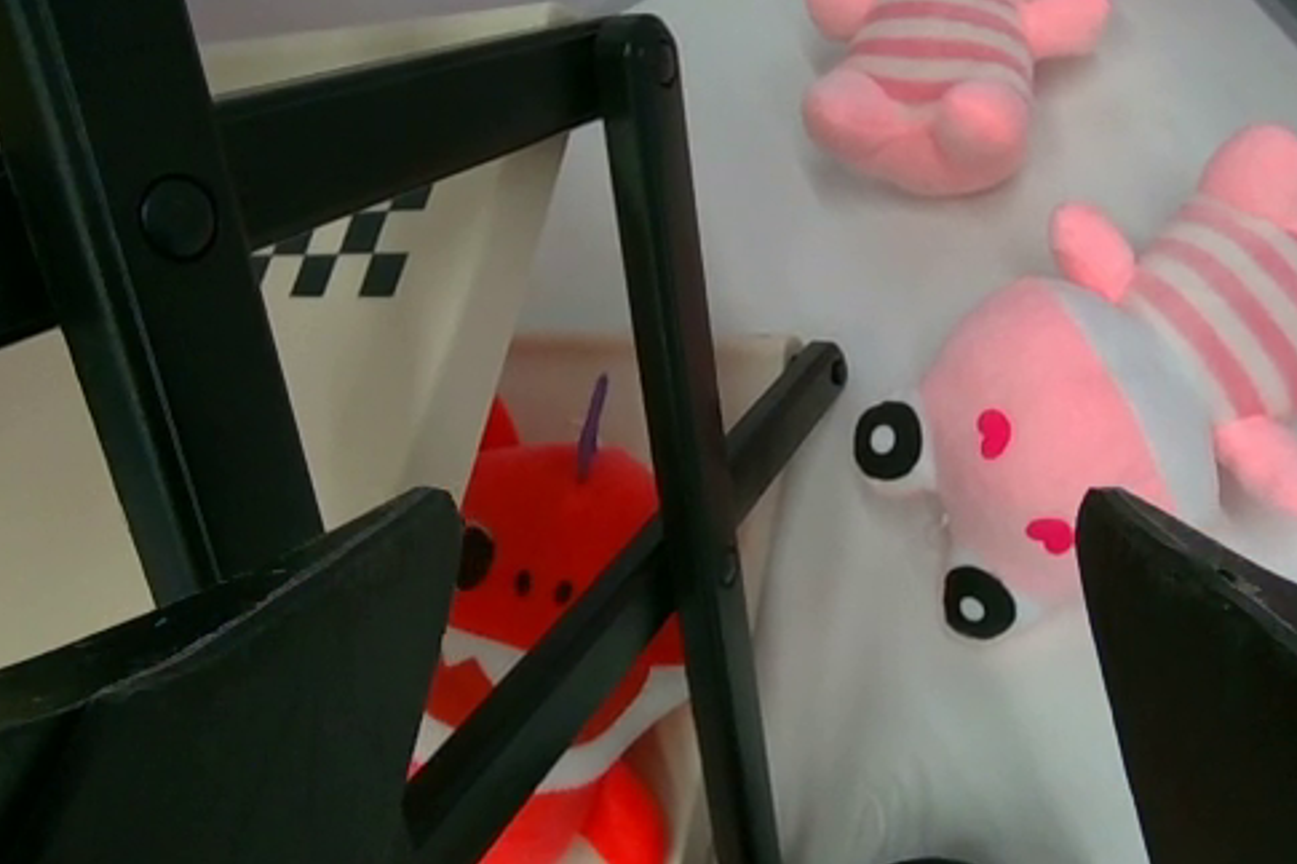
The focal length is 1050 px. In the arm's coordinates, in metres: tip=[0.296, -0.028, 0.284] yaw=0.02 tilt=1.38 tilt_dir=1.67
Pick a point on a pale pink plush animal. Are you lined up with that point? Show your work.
Pale pink plush animal: pixel (1151, 370)
Where the gripper would land if lowered vertically: (1037, 757)
Gap right in the image ≈ 0.058 m
Gap up in the image ≈ 0.109 m
Image right, in the arm's axes = (cos(yaw), sin(yaw)) = (cos(0.02), sin(0.02)) = (1.000, 0.020)
Image up, in the arm's axes = (-sin(yaw), cos(yaw)) = (-0.020, 1.000)
Move = gap right × image right + gap up × image up = 0.058 × (1.000, 0.020) + 0.109 × (-0.020, 1.000) = (0.056, 0.110) m
Target = tip + move = (0.296, -0.028) + (0.056, 0.110) = (0.352, 0.082) m
Length of the move = √(0.056² + 0.110²) = 0.123 m
Lined up (within 0.02 m)? 0.123 ≥ 0.02, so no
